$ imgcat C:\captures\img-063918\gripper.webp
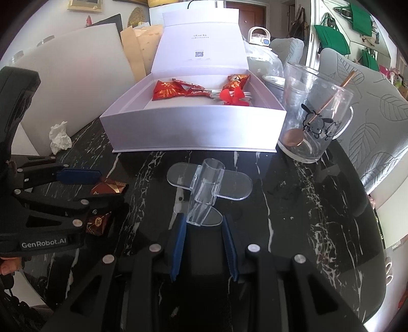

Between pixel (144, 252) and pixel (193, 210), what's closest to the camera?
pixel (144, 252)

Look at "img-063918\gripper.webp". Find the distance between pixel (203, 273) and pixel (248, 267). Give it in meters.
0.055

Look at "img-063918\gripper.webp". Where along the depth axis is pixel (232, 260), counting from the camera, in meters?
0.073

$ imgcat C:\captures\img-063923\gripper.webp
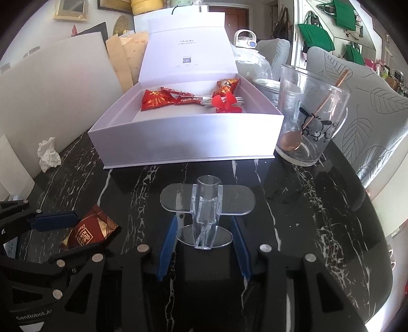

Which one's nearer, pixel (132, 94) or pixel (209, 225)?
pixel (209, 225)

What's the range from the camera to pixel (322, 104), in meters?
0.102

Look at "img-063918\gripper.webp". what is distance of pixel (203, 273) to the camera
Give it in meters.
0.104

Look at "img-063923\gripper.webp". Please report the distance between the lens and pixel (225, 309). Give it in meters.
0.082

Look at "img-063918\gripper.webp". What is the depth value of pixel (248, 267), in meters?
0.064

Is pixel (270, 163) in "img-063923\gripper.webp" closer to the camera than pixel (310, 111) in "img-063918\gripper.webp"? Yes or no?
no

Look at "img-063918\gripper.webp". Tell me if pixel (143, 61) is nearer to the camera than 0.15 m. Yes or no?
no

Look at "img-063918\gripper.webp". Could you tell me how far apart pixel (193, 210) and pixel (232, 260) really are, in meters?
0.061

